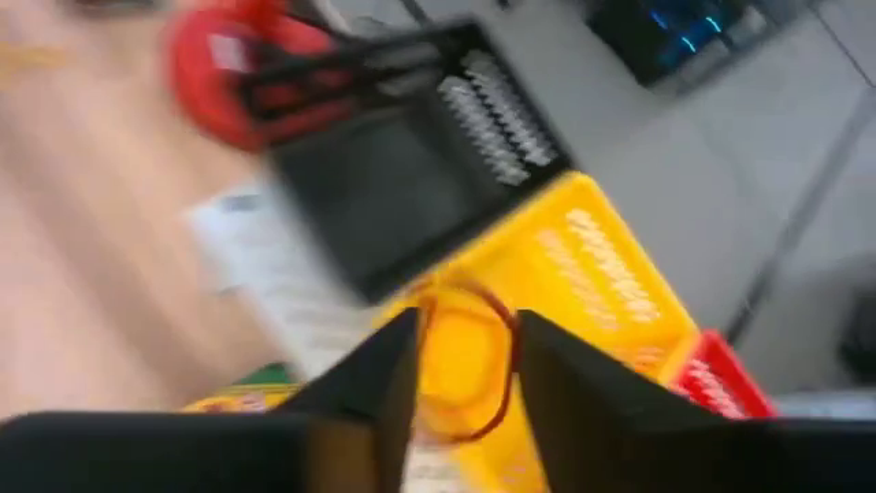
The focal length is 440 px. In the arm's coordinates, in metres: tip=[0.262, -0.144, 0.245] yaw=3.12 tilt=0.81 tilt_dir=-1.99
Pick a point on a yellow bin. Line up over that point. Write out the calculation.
Yellow bin: at (575, 296)
Going straight down, the gripper lands at: (319, 391)
Gap right in the image ~ 0.134 m
Gap up in the image ~ 0.052 m
Image right, in the arm's axes = (cos(yaw), sin(yaw)) = (cos(3.12), sin(3.12)) = (-1.000, 0.022)
Image up, in the arm's axes = (-sin(yaw), cos(yaw)) = (-0.022, -1.000)
Move = gap right * image right + gap up * image up = 0.134 * (-1.000, 0.022) + 0.052 * (-0.022, -1.000) = (-0.135, -0.049) m
Goal = tip + move = (0.262, -0.144) + (-0.135, -0.049) = (0.127, -0.193) m
Length of the move = sqrt((-0.135)**2 + (-0.049)**2) = 0.144 m
Already lined up (within 0.02 m)? 0.144 >= 0.02, so no
